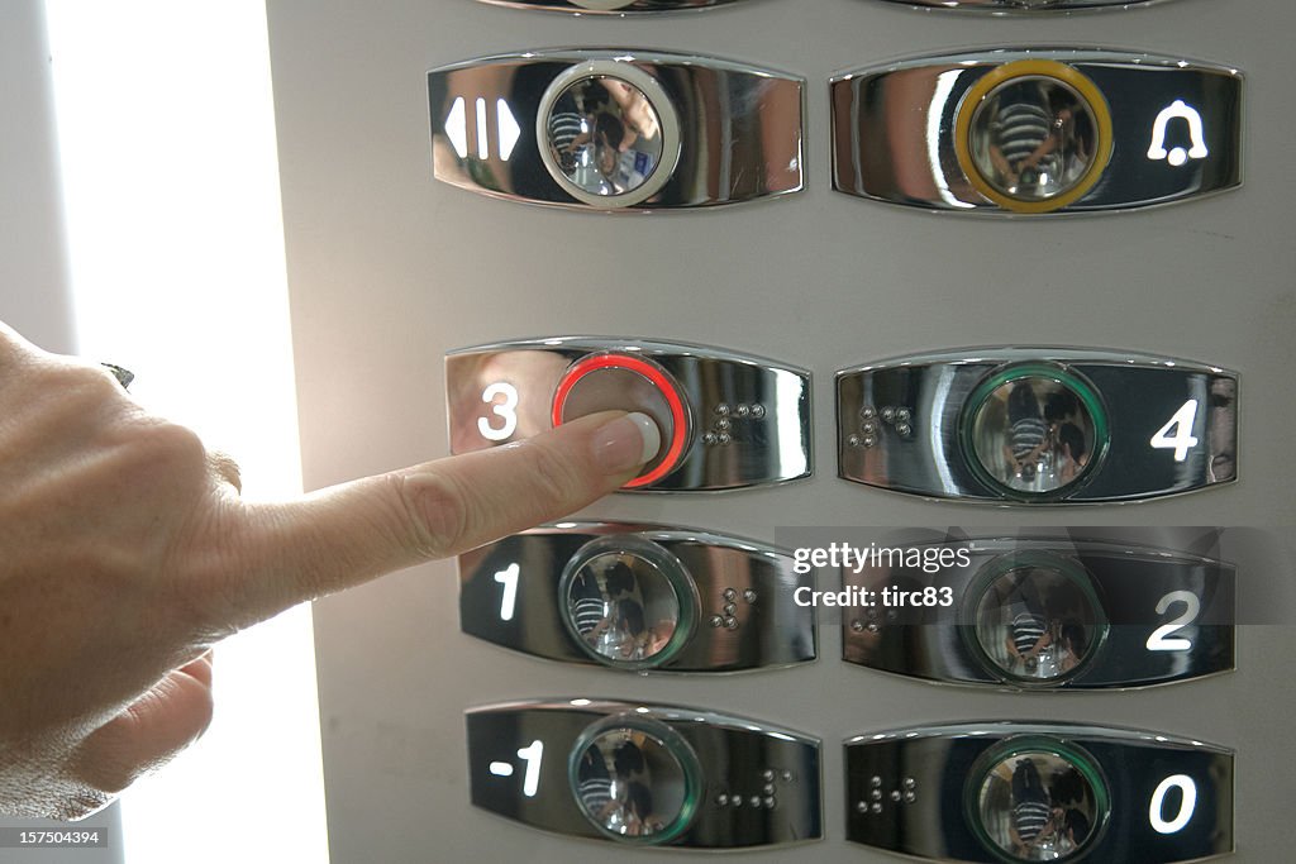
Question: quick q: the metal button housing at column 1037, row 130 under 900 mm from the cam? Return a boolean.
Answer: true

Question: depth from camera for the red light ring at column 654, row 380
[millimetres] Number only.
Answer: 385

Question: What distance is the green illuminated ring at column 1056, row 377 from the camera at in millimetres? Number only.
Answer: 365

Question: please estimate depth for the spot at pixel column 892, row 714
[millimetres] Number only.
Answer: 392

